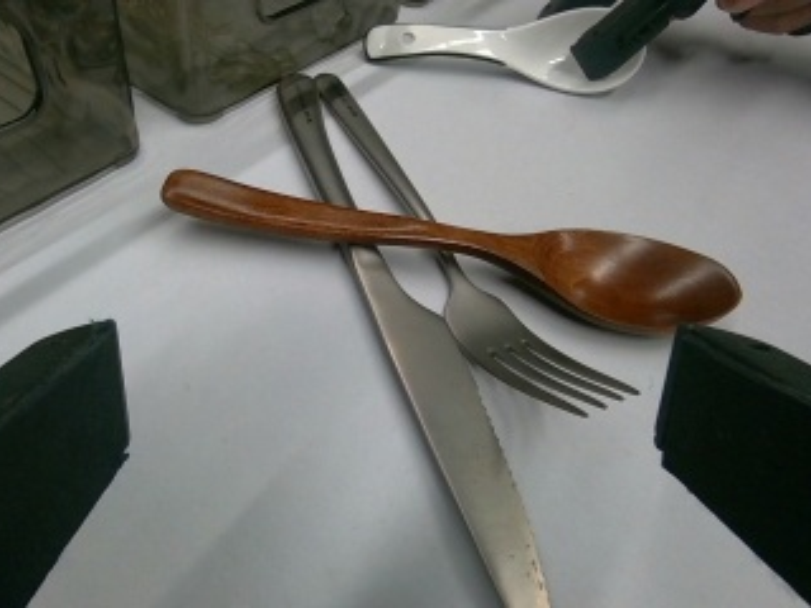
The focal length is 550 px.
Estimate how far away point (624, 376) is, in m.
0.166
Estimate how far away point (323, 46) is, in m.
0.256
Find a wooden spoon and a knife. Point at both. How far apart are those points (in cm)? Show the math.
Wooden spoon: pixel (642, 285), depth ≈ 17.3 cm
Knife: pixel (434, 368), depth ≈ 15.5 cm
Difference in the image plane ≈ 7.3 cm
Depth difference = 17.3 − 15.5 = 1.8 cm
Distance = √(difference in the image plane² + depth difference²) = √(7.3² + 1.8²) = 7.5 cm
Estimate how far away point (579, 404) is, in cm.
15.7
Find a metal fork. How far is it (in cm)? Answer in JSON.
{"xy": [500, 343], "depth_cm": 16.3}
